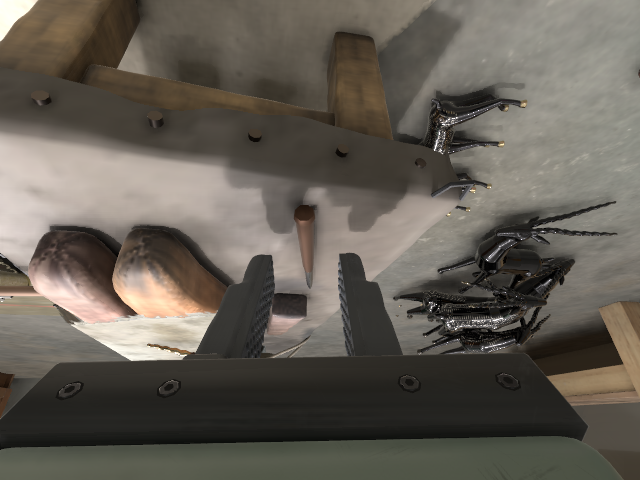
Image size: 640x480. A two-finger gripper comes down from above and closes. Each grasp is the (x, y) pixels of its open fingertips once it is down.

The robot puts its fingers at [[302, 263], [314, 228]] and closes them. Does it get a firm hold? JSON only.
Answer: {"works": false, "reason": "too_narrow"}

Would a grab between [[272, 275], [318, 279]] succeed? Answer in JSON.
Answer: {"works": false, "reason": "off_balance"}

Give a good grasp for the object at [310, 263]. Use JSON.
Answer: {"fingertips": [[283, 254], [331, 253]]}

